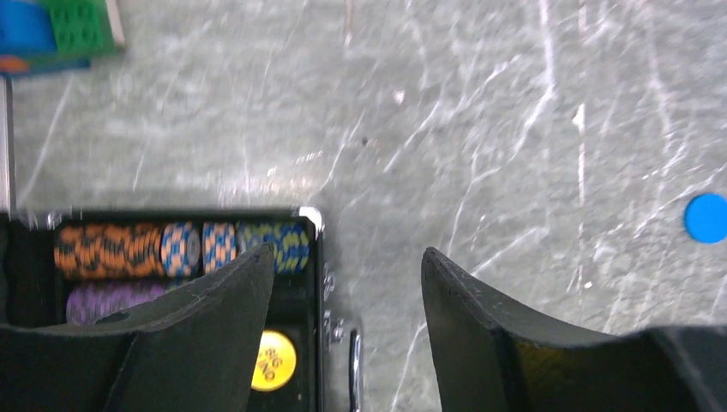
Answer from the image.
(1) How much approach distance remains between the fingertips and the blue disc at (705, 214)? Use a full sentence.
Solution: The forward distance from the fingertips along the approach axis to the blue disc at (705, 214) is 15.0 cm.
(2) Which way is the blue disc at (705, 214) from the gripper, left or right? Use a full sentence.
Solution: For alignment with the blue disc at (705, 214), the direction of travel is right.
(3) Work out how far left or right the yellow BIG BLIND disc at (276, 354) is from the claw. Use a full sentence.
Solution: To be in line with the yellow BIG BLIND disc at (276, 354), the fingertips should slide 6.8 cm to the left.
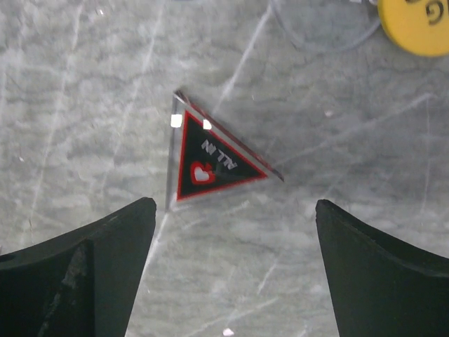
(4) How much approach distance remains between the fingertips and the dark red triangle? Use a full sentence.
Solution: The forward distance from the fingertips along the approach axis to the dark red triangle is 2.4 cm.
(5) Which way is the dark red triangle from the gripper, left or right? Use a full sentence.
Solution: For alignment with the dark red triangle, the direction of travel is left.
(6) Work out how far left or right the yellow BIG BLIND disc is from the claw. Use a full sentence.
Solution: To be in line with the yellow BIG BLIND disc, the fingertips should slide 8.0 cm to the right.
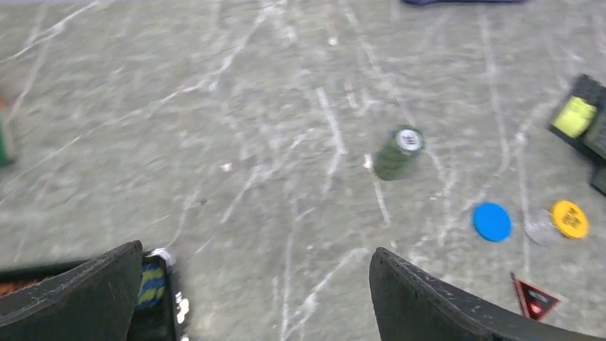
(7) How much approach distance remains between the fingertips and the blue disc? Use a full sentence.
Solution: The forward distance from the fingertips along the approach axis to the blue disc is 21.1 cm.
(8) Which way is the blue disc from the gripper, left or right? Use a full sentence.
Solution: For alignment with the blue disc, the direction of travel is right.
